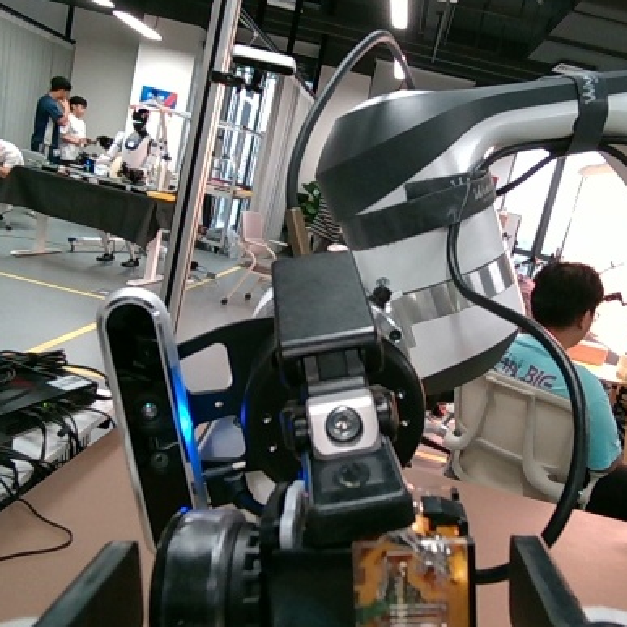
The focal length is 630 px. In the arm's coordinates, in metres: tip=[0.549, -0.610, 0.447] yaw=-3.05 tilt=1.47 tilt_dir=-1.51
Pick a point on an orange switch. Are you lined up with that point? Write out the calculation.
Orange switch: pixel (410, 606)
Spot straight below the gripper: (328, 550)
Error right in the image ≈ 0.022 m
Error up in the image ≈ -0.010 m
Image right, in the arm's axes = (cos(yaw), sin(yaw)) = (cos(-3.05), sin(-3.05)) = (-0.996, -0.091)
Image up, in the arm's axes = (-sin(yaw), cos(yaw)) = (0.091, -0.996)
Move = error right · image right + error up · image up = 0.022 · (-0.996, -0.091) + (-0.010) · (0.091, -0.996) = (-0.023, 0.008) m
Goal = tip + move = (0.549, -0.610) + (-0.023, 0.008) = (0.526, -0.602) m
Distance to move = √((-0.023)² + 0.008²) = 0.024 m
Lined up (within 0.02 m)? 0.024 ≥ 0.02, so no
